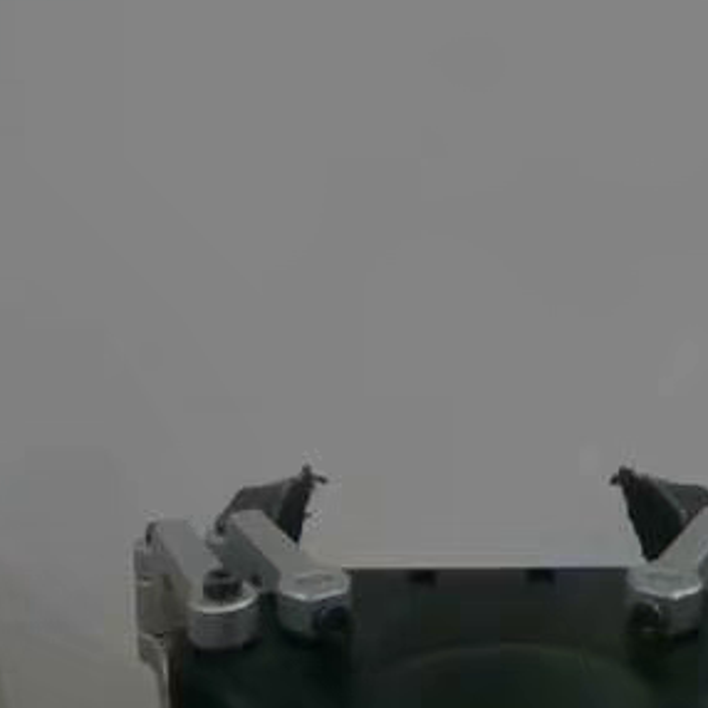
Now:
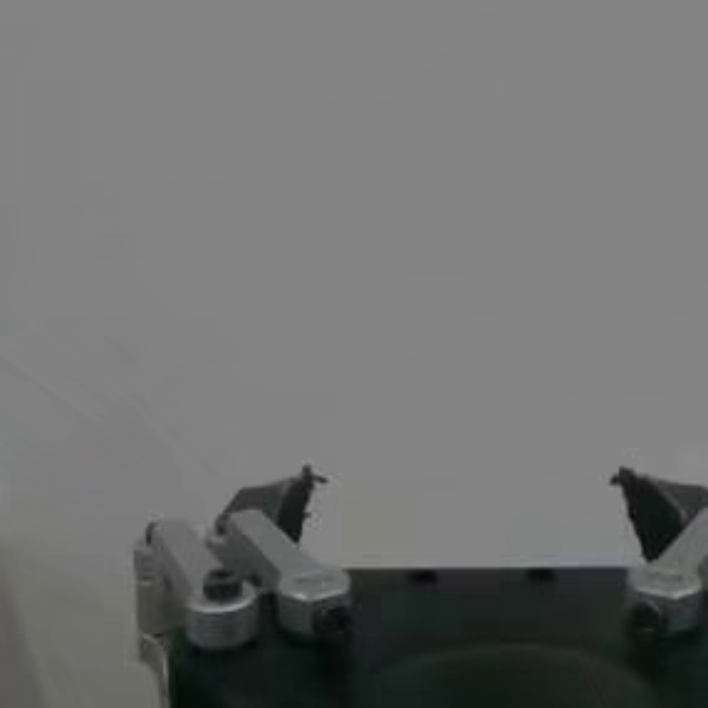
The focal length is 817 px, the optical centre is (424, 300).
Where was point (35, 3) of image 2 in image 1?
[2, 25]
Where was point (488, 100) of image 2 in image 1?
[453, 120]
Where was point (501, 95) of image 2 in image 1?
[465, 115]
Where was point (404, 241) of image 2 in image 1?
[370, 259]
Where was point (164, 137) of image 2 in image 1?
[131, 157]
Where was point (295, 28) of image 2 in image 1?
[261, 49]
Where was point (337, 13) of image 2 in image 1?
[303, 35]
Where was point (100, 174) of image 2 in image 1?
[67, 194]
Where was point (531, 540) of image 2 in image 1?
[498, 556]
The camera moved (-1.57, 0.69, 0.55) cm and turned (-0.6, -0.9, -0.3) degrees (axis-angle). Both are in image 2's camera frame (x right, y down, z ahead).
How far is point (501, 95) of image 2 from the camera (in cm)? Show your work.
Same point in image 1: (465, 115)
Lens distortion: small
Corrected for the turn = (465, 115) rotated by (0.6, 0.9, 0.3) degrees = (479, 106)
Shift in x = 479 - 501 = -22 px
Pixels from centre = 479 - 424 = 55 px
Depth = (focal length · move right - pixels from centre · move ahead) / shift = (817 · (-1.57) - 55 · 0.55) / (-22) = (-1282.69 - 30.25) / (-22) = -1312.94 / (-22) = 59.7 cm
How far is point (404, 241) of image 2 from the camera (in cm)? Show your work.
Same point in image 1: (370, 259)
Lens distortion: small
Corrected for the turn = (370, 259) rotated by (0.6, 0.9, 0.3) degrees = (383, 250)
Shift in x = 383 - 404 = -21 px
Pixels from centre = 383 - 424 = -41 px
Depth = (focal length · move right - pixels from centre · move ahead) / shift = (817 · (-1.57) - (-41) · 0.55) / (-21) = (-1282.69 - (-22.55)) / (-21) = -1260.14 / (-21) = 60.0 cm
